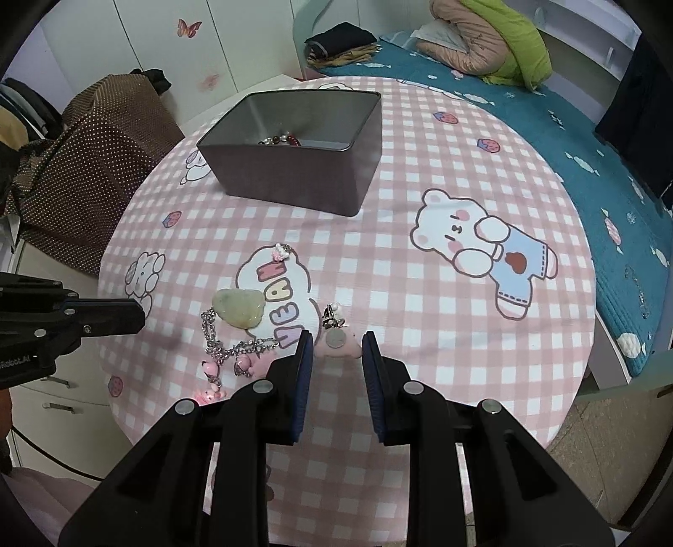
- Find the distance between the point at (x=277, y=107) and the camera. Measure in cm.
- 22.5 centimeters.
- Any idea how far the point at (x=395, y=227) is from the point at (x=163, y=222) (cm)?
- 24.6 centimeters.
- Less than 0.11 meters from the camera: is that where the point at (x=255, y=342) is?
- No.
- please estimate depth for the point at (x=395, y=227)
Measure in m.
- 0.197 meters.
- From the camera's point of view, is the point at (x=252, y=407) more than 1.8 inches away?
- Yes.
